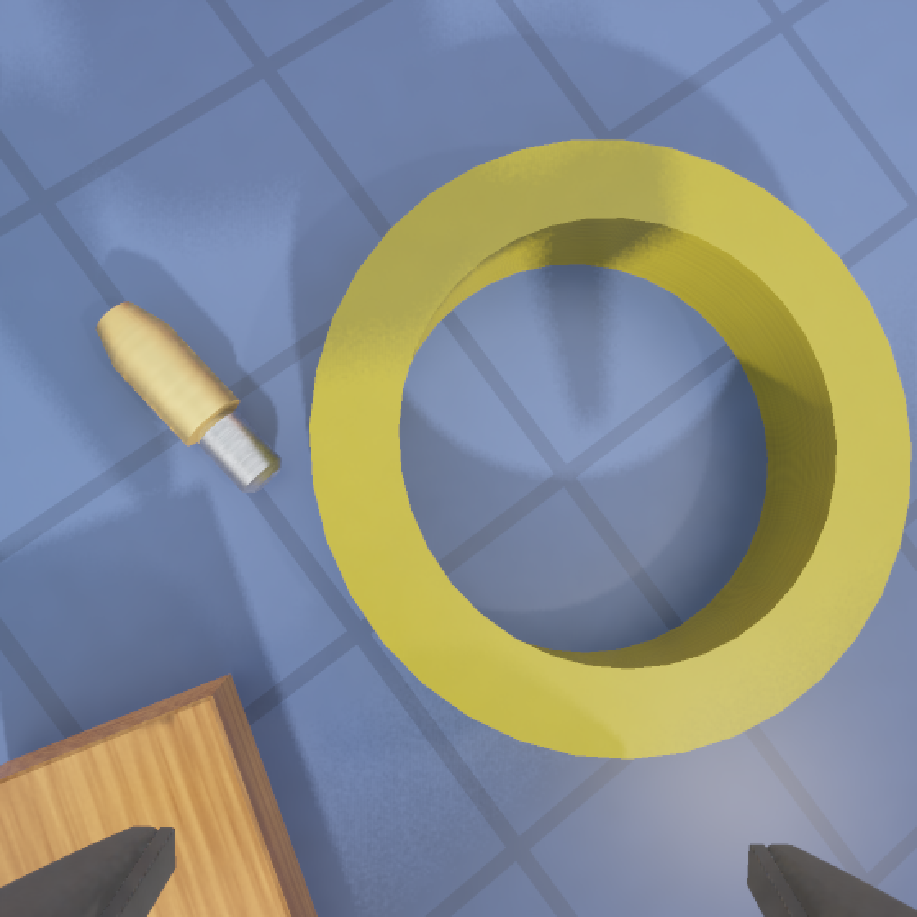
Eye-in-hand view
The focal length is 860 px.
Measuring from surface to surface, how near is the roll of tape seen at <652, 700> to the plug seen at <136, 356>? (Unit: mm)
6 mm
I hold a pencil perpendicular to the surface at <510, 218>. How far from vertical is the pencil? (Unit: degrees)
0 deg
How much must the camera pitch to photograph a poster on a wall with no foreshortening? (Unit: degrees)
80 deg
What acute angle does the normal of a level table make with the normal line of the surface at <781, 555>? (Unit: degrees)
90 deg
